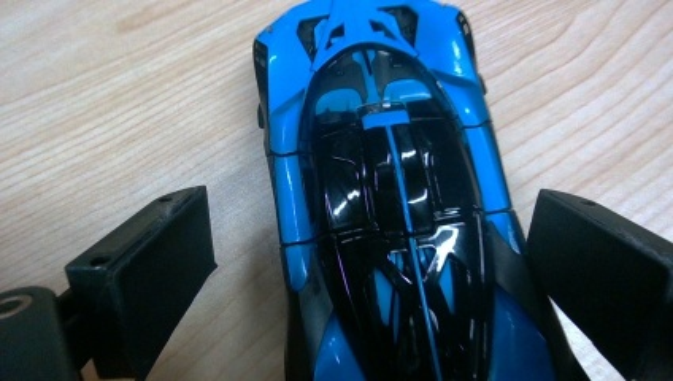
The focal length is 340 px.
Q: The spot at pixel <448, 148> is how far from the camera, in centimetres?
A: about 7.9 cm
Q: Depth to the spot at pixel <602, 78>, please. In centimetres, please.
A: about 12.3 cm
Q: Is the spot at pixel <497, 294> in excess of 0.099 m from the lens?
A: no
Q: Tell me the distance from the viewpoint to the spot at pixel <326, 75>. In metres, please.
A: about 0.087 m
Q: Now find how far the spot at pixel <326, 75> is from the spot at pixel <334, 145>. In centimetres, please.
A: about 2.0 cm
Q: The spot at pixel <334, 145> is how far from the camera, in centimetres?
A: about 8.0 cm
